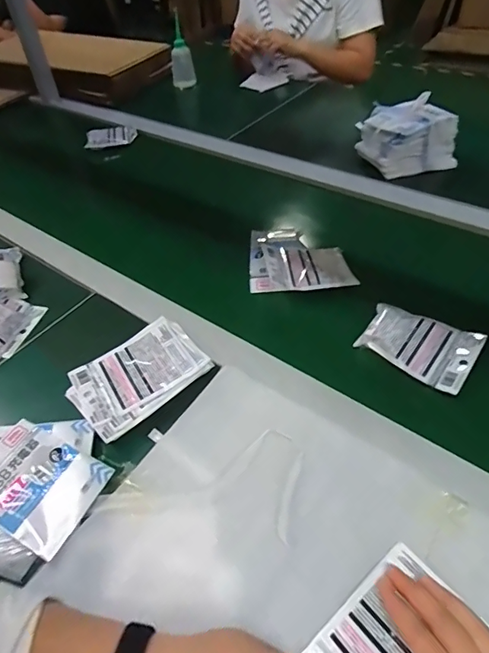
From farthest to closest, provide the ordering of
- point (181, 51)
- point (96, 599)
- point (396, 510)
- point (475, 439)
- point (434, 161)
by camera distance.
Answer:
point (181, 51) > point (434, 161) > point (475, 439) > point (396, 510) > point (96, 599)

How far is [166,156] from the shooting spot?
1081 mm

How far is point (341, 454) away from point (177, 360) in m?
0.214

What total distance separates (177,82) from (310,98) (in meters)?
0.382

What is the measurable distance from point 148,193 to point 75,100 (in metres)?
0.342

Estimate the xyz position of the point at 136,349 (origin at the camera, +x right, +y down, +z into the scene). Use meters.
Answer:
(-0.137, 0.028, 0.571)

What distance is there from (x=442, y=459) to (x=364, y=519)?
0.324ft

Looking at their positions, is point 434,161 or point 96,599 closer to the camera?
point 96,599

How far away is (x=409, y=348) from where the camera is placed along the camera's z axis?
1.869ft

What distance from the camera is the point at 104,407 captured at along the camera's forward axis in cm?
51.8

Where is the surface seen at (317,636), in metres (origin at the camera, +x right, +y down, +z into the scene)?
(0.058, 0.247, 0.385)

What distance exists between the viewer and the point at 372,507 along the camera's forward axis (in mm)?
450

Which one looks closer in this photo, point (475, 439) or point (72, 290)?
point (475, 439)

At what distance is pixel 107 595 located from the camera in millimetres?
404

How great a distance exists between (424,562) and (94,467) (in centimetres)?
32.4

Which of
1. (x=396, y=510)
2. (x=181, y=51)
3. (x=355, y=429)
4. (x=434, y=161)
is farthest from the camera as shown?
(x=181, y=51)

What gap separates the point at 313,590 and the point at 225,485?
0.387 feet

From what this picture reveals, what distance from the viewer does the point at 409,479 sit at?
0.463m

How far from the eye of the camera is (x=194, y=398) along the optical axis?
542mm

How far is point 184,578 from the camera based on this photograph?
415 millimetres

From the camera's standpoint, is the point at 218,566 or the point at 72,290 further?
the point at 72,290

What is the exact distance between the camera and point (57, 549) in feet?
1.434

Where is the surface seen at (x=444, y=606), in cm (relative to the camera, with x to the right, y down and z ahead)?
(15.5, 21.7, 37.7)
